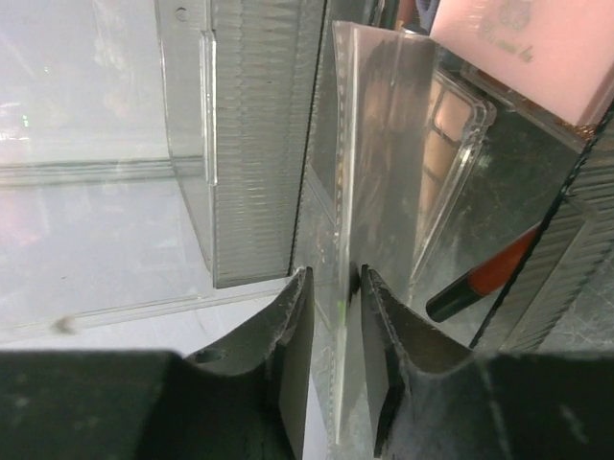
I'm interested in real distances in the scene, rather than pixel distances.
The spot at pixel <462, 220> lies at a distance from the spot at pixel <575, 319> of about nine centimetres.
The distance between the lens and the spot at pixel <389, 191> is sixteen centimetres.
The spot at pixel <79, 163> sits thirty-seven centimetres from the camera.
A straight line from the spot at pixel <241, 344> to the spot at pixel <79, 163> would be thirty-five centimetres long.
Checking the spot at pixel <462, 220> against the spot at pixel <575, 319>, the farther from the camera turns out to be the spot at pixel <462, 220>.
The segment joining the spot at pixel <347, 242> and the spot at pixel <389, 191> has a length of three centimetres.
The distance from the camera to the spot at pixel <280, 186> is twenty-three centimetres.
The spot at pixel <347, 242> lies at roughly fourteen centimetres from the camera.
